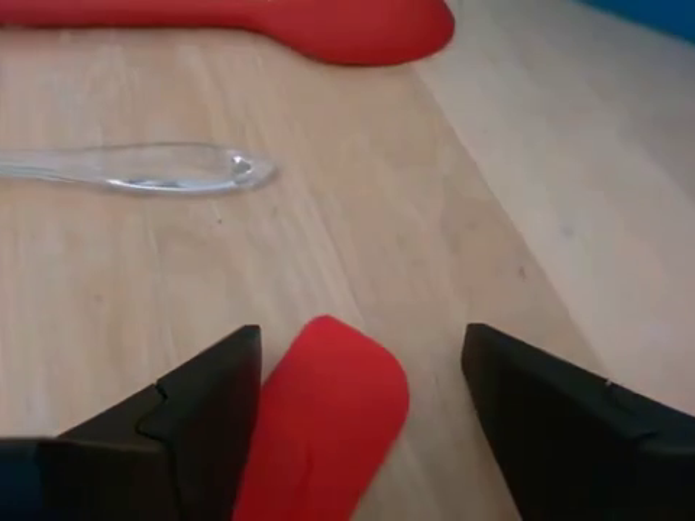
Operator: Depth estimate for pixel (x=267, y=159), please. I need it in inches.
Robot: Roughly 5.7 in from the viewpoint.
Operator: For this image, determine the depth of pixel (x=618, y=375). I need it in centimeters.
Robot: Close to 11.3 cm.
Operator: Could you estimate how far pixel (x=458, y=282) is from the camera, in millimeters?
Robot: I'd say 124 mm.
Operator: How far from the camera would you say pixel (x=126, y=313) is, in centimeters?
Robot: Pixel (x=126, y=313) sits about 12.3 cm away.
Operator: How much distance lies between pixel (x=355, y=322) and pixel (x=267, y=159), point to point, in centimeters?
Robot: 5.9 cm or so.
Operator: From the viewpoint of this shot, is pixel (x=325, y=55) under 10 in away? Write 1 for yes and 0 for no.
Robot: 1
